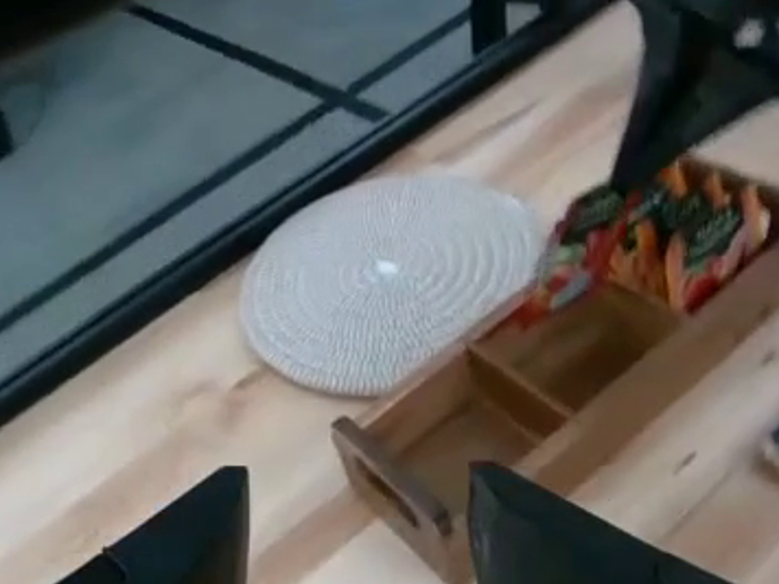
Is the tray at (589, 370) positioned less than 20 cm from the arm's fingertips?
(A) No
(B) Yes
A
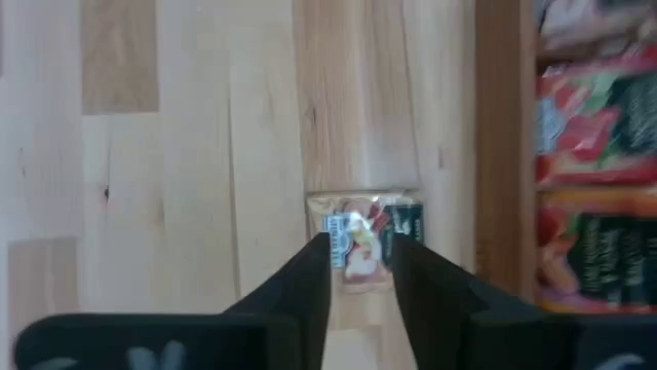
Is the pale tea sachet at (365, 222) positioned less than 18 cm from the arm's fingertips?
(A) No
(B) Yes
B
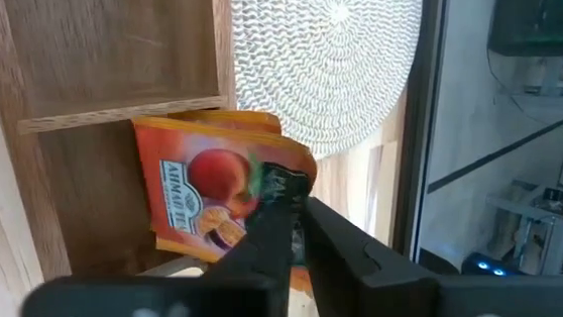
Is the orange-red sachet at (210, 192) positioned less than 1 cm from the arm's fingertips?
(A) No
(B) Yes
A
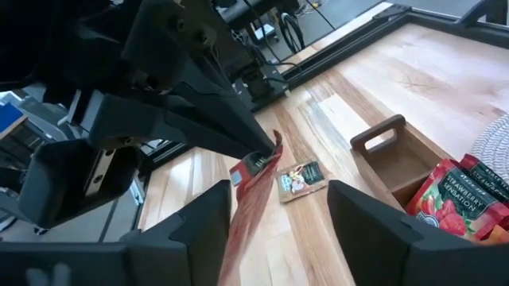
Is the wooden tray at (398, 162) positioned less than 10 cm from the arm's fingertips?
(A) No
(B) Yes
A
